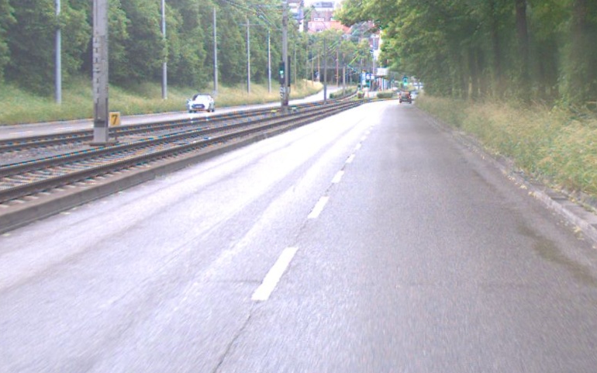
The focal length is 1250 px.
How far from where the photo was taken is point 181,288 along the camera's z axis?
994 centimetres

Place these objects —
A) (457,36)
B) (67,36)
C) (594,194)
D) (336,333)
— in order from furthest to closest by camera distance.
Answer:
(67,36) → (457,36) → (594,194) → (336,333)

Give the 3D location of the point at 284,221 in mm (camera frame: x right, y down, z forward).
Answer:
(-150, 378, 14725)

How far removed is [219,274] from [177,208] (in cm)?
588

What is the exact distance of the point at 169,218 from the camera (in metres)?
15.3

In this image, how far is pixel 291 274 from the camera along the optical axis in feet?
34.8

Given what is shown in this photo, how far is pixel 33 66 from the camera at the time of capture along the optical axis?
73712 millimetres

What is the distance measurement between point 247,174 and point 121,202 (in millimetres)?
5607

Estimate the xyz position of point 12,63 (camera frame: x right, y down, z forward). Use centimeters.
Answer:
(-1603, -665, 7233)

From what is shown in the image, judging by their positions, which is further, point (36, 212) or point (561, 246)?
point (36, 212)

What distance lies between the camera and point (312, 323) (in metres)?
8.35

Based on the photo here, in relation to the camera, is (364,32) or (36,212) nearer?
(36,212)

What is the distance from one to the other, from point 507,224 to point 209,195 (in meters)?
5.16

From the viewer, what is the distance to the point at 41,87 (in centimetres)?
7386

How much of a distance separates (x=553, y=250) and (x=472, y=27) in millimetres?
40650

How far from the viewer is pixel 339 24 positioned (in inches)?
2090

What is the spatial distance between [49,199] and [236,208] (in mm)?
2364

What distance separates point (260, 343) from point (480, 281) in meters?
2.91

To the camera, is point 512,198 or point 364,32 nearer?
point 512,198

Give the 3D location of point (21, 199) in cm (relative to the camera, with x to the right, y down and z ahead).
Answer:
(-364, 15, 1709)

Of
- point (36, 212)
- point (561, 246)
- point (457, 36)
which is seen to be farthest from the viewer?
point (457, 36)

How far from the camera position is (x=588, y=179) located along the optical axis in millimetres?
15531

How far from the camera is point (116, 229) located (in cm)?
1413
